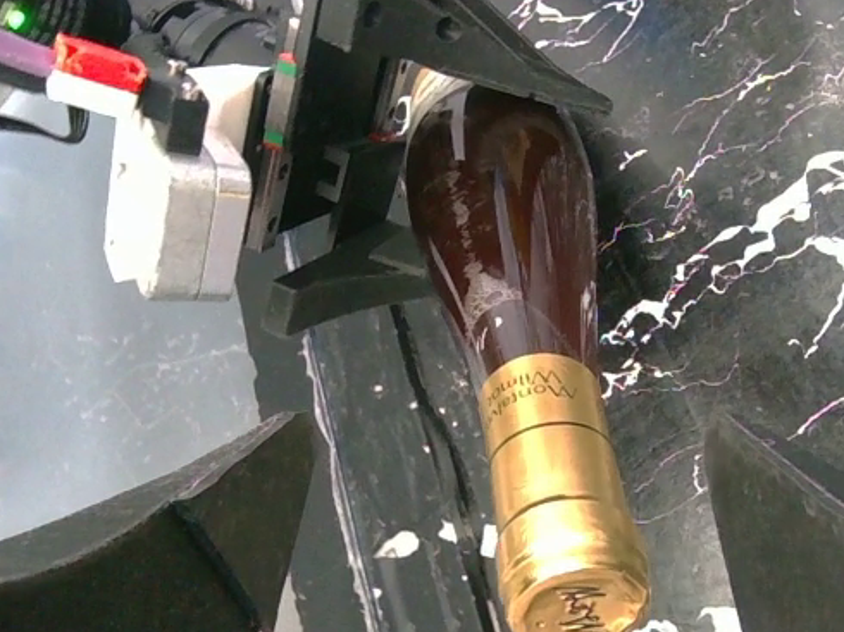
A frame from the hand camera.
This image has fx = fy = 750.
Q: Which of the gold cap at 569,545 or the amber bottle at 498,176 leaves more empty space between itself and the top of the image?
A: The gold cap.
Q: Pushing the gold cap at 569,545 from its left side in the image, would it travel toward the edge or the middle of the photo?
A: The edge.
